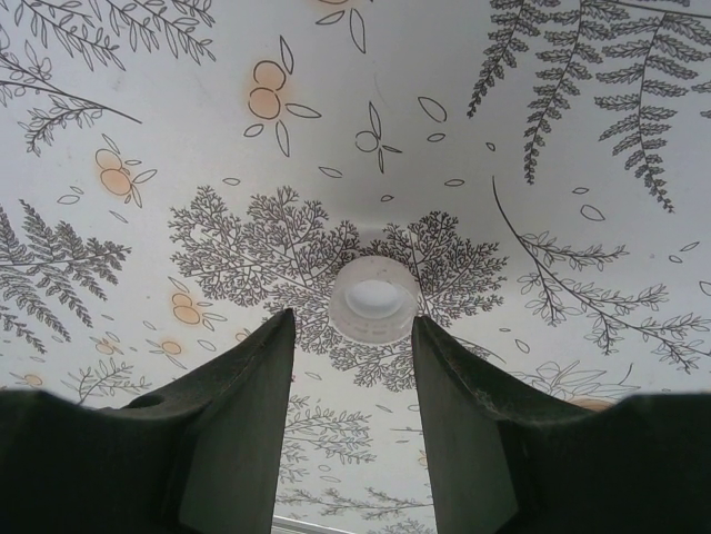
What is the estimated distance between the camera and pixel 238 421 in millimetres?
79

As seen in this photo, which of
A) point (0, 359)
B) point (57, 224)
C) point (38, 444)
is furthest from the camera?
point (0, 359)

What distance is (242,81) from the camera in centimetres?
12.3

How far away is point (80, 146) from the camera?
0.141 m

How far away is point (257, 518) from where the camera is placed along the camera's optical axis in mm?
94

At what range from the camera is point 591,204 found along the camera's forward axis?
0.133 meters

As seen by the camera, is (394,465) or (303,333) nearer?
(303,333)

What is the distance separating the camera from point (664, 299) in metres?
0.150

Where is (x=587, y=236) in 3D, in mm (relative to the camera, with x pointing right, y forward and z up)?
(73, 139, 9)

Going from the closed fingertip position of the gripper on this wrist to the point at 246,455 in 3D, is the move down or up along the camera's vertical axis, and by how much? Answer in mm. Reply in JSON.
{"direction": "down", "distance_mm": 17}

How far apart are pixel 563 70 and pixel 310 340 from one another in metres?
0.129

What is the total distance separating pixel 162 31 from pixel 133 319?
0.387 feet

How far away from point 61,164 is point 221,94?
0.213ft

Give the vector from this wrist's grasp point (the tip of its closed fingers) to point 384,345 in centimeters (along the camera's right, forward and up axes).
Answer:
(1.3, 2.7, -1.3)

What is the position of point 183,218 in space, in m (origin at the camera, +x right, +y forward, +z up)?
(-0.061, 0.152, 0.016)

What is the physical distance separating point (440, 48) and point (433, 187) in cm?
3.9

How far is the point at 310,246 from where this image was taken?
153mm

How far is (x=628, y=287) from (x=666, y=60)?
7.3 cm

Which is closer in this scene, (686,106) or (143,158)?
(686,106)

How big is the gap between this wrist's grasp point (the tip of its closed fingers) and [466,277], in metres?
0.043

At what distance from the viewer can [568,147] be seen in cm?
12.4

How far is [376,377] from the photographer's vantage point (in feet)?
0.621

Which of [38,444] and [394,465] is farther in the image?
[394,465]

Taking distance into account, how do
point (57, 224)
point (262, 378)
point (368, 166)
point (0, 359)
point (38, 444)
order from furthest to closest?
1. point (0, 359)
2. point (57, 224)
3. point (368, 166)
4. point (262, 378)
5. point (38, 444)

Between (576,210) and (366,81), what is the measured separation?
7.5 centimetres

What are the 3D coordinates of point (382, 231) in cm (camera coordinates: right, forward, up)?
(0.8, 14.7, 1.1)

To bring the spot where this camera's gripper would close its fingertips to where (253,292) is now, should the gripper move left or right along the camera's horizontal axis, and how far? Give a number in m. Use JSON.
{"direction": "left", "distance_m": 0.038}
